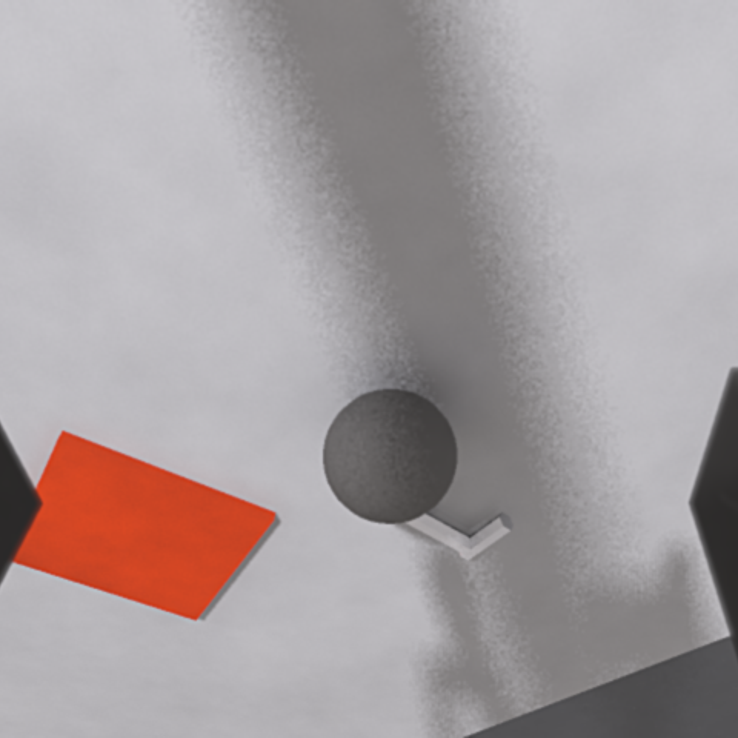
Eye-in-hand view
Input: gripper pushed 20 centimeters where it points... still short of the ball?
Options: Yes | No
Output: No
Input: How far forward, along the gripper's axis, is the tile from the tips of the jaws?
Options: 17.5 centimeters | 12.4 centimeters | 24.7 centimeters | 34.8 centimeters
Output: 12.4 centimeters
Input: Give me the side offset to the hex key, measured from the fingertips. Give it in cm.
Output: 1.7 centimeters right.
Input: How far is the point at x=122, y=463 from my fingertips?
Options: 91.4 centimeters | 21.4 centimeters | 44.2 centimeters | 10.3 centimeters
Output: 21.4 centimeters
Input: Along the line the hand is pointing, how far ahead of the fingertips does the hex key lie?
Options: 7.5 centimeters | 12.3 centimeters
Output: 12.3 centimeters
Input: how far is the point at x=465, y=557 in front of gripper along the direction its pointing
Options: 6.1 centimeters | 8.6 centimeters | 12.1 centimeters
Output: 12.1 centimeters
